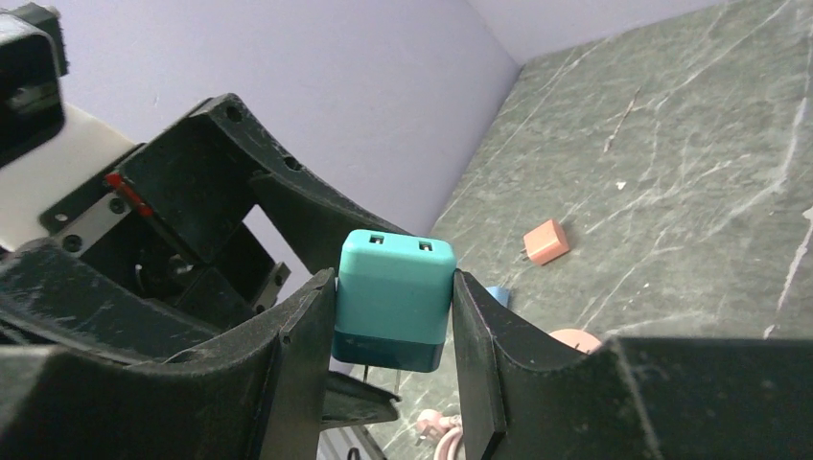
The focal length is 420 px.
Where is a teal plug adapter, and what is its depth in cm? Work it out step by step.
Location: (396, 267)
Edge pixels: (383, 367), (401, 234)
Span in the image = √((401 - 383)² + (367 - 234)²) = 134 px
Actual span ≈ 4.9 cm
Distance from the camera = focal length · actual span / span in the image = 420 · 4.9 / 134 = 15.4 cm
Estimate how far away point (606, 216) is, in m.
0.48
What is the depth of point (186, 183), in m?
0.17
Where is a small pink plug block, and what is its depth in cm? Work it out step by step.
Location: (545, 246)
Edge pixels: (527, 253), (564, 233)
Span in the image = √((564 - 527)² + (253 - 233)²) = 42 px
Actual span ≈ 4.9 cm
Distance from the camera = focal length · actual span / span in the image = 420 · 4.9 / 42 = 49.0 cm
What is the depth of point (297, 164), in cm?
19.3
